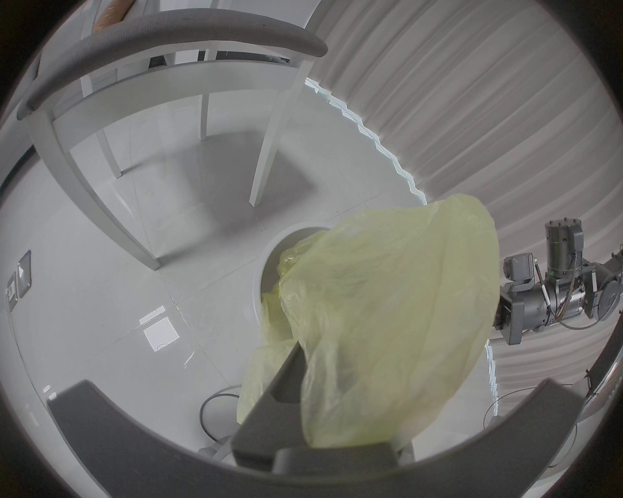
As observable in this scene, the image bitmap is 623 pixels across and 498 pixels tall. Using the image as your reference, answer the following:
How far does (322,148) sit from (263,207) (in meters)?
0.506

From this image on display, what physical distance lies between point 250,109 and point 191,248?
786mm

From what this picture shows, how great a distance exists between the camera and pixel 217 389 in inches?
11.30

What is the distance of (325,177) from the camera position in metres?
0.700

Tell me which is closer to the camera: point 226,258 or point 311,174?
point 226,258

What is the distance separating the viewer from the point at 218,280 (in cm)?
38.5

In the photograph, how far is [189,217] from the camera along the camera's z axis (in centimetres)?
40.0

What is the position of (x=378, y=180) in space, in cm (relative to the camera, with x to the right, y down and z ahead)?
(39.1, -40.4, 90.2)

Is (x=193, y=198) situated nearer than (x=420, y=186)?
Yes

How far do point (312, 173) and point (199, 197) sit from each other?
1.478 feet

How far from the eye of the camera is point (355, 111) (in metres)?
1.130

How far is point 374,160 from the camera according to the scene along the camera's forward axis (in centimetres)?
99.9

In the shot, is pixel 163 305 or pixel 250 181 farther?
pixel 250 181

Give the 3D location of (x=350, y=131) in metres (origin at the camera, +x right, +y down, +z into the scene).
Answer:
(0.281, -0.844, 1.033)

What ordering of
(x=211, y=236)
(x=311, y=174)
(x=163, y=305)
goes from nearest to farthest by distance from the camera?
1. (x=163, y=305)
2. (x=211, y=236)
3. (x=311, y=174)

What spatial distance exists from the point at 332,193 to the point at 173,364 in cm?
75.9

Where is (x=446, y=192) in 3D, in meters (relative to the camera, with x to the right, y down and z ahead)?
(0.948, -0.405, 0.946)

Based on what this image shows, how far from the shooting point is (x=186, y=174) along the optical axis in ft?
1.423

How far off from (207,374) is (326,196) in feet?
2.267

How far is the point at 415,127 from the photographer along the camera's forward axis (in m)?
0.899

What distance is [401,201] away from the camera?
944mm

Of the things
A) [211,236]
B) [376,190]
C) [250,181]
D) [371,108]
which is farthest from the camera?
[371,108]

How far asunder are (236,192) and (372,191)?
2.197 feet
